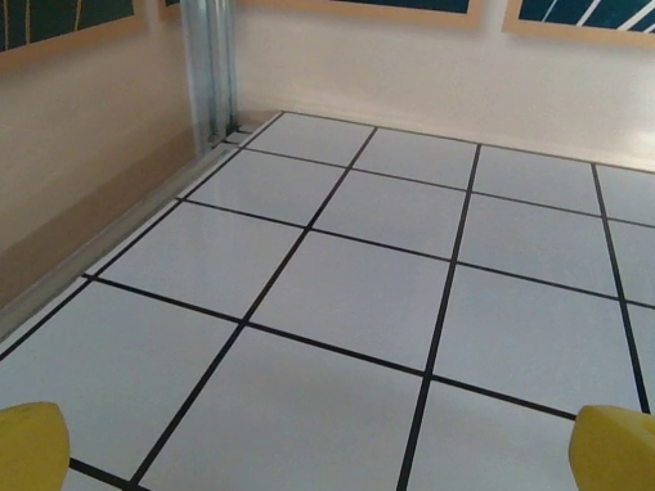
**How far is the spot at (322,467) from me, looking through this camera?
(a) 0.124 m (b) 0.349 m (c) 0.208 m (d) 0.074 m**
(c)

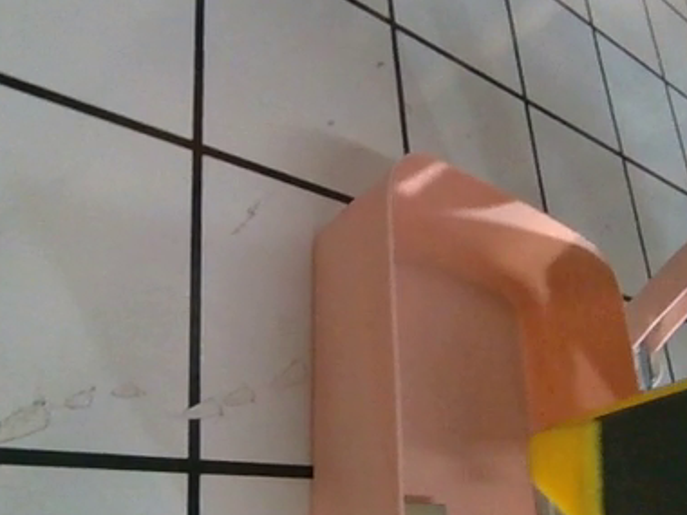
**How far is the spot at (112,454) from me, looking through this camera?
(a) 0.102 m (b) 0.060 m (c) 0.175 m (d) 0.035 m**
(c)

